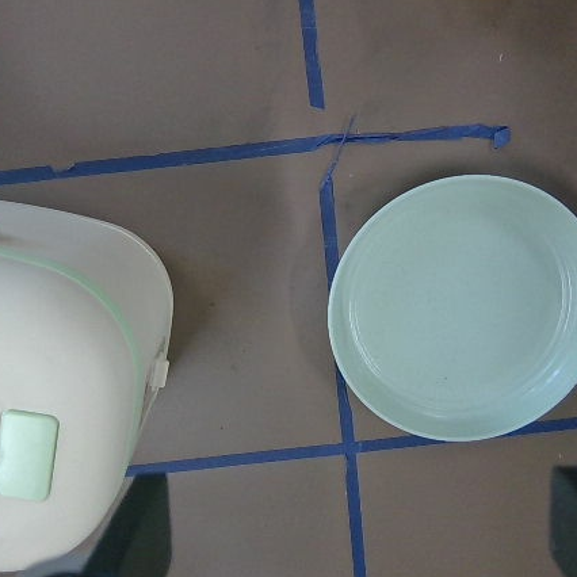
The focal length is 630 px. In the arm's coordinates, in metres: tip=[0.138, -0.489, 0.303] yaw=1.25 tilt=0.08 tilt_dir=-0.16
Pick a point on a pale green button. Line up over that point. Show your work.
Pale green button: at (27, 432)
Spot straight below the gripper: (321, 264)
Offset right in the image: about -0.141 m
Offset up in the image: about -0.042 m
Image right, in the arm's axes = (cos(yaw), sin(yaw)) = (cos(1.25), sin(1.25)) = (0.315, 0.949)
Image up, in the arm's axes = (-sin(yaw), cos(yaw)) = (-0.949, 0.315)
Move = offset right * image right + offset up * image up = -0.141 * (0.315, 0.949) + (-0.042) * (-0.949, 0.315) = (-0.005, -0.147) m
Target = tip + move = (0.138, -0.489) + (-0.005, -0.147) = (0.133, -0.636) m
Distance to move = sqrt((-0.005)^2 + (-0.147)^2) = 0.147 m
Lined up already (within 0.02 m)? 0.147 >= 0.02, so no
